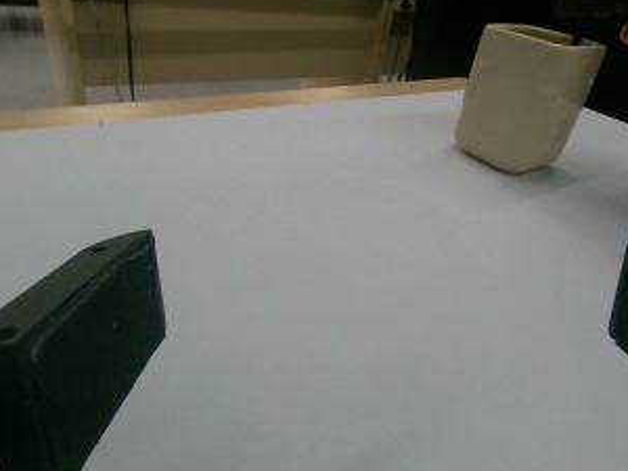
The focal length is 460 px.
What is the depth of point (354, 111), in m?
0.479
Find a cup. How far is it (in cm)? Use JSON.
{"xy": [532, 78], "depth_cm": 35.0}
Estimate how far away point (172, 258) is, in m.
0.240
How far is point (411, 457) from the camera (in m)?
0.167
